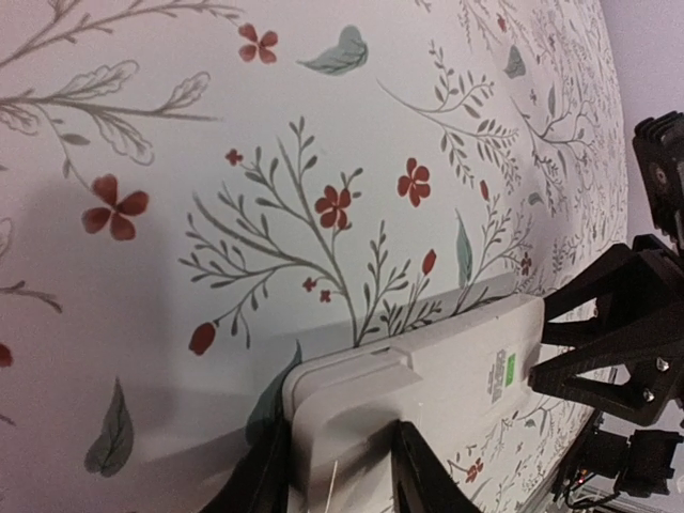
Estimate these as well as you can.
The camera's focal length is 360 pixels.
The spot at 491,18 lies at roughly 157 millimeters from the camera.
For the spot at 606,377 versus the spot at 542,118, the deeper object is the spot at 606,377.
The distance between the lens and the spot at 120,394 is 68 millimeters.
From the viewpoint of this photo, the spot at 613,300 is 163 millimeters away.
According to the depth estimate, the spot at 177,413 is 77 millimeters from the camera.
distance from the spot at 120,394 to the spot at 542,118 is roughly 249 millimeters
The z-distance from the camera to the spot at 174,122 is 73 millimeters.
